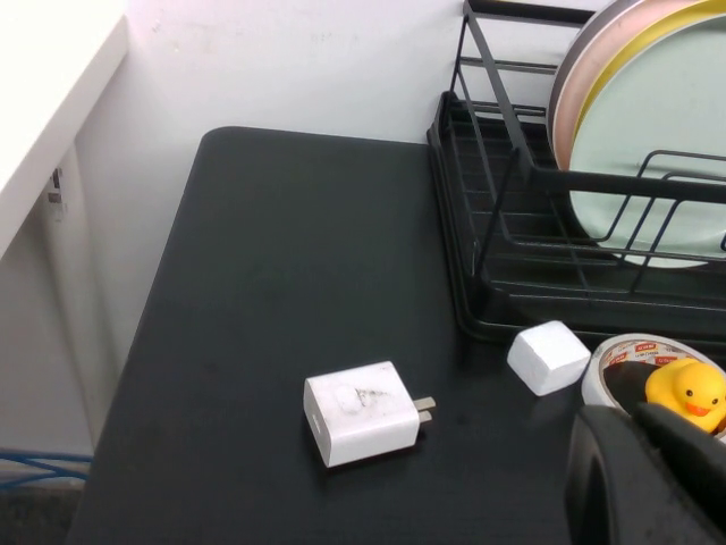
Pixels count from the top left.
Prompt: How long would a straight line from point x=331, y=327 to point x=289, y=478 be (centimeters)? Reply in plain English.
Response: About 12.8 centimeters.

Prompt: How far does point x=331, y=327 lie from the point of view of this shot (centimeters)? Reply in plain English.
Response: Depth: 47.7 centimeters.

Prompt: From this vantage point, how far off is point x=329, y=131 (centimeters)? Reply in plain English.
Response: Close to 73.9 centimeters.

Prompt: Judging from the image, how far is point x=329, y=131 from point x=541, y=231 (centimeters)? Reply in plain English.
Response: Approximately 27.2 centimeters.

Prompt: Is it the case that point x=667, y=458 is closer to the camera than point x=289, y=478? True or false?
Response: True

